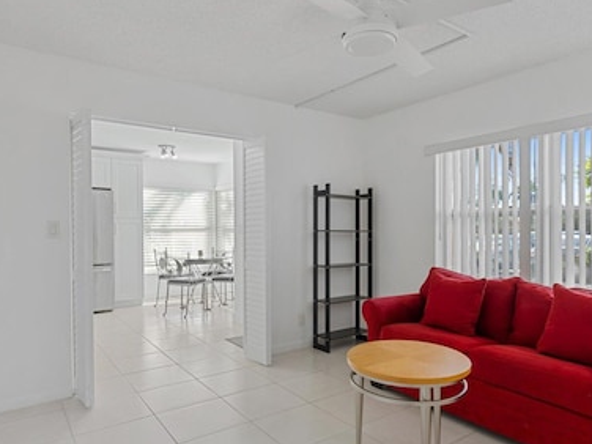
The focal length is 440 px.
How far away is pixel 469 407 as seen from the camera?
9.03ft

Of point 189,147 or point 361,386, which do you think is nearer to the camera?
point 361,386

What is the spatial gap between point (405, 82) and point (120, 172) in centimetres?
486

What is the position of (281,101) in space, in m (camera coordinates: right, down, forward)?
(-0.14, -1.24, 4.53)

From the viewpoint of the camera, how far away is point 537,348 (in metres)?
2.72

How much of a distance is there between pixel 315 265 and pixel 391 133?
5.51ft

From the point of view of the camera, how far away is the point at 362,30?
6.95ft

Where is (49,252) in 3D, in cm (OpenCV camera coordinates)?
(-183, 23, 340)

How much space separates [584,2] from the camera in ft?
7.98

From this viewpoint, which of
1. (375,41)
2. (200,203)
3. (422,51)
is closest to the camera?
(375,41)

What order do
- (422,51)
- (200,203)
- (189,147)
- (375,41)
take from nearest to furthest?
1. (375,41)
2. (422,51)
3. (189,147)
4. (200,203)

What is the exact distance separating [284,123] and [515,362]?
312 centimetres

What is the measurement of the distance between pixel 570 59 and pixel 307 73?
2.03 m

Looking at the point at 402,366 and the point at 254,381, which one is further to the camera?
the point at 254,381

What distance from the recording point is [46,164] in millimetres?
3375

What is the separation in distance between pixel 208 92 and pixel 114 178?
3483 millimetres

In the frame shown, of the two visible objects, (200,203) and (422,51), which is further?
(200,203)

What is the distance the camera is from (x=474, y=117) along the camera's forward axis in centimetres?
393

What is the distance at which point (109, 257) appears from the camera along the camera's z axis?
6626 mm

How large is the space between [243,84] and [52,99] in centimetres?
150

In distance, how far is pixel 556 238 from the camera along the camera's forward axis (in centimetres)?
334

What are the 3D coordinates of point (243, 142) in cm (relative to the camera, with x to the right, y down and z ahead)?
(-54, -83, 461)

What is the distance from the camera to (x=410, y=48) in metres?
2.30
